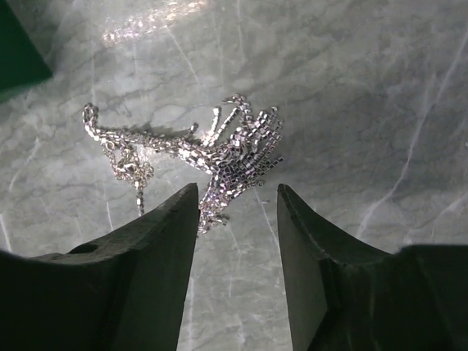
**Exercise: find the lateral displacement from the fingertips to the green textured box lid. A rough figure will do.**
My estimate is 0.10 m to the left.

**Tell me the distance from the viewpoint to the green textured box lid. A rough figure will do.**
Maybe 0.14 m.

